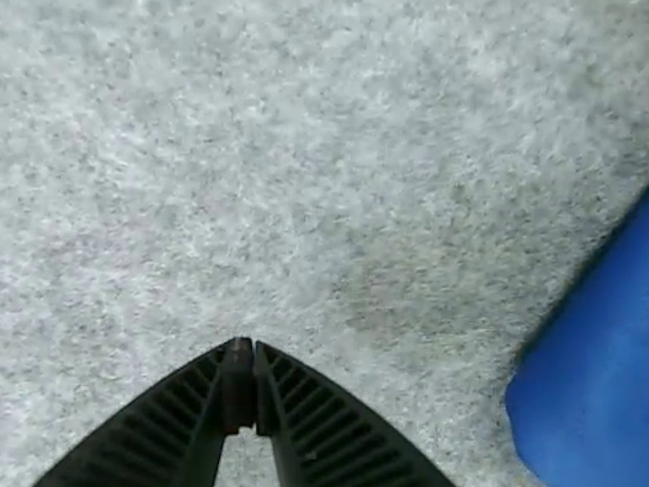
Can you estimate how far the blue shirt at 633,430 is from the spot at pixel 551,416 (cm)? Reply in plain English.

Straight line: 1.7 cm.

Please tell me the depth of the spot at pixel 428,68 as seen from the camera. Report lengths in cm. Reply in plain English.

Roughly 14.3 cm.

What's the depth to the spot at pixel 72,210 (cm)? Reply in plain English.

14.8 cm.

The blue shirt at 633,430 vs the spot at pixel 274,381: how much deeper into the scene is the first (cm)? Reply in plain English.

About 2.7 cm.

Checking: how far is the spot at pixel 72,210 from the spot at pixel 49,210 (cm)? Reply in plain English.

Close to 0.6 cm.

